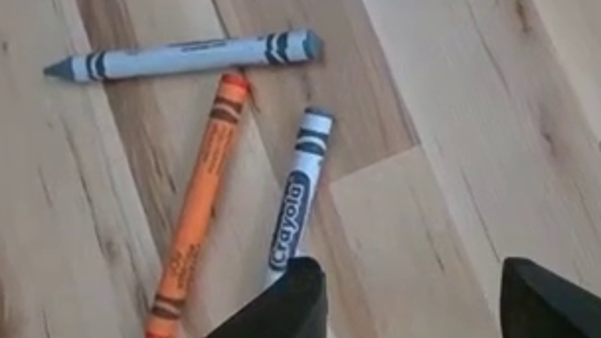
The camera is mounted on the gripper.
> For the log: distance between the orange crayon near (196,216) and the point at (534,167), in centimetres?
About 9.9 centimetres, straight-line.
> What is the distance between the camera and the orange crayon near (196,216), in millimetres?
Depth: 193 millimetres.
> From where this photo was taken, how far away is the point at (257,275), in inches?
Somewhere near 7.6 inches.
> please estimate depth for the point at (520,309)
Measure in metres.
About 0.091 metres from the camera.
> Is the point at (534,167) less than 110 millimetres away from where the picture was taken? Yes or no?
No
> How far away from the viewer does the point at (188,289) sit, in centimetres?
I'd say 19.9 centimetres.
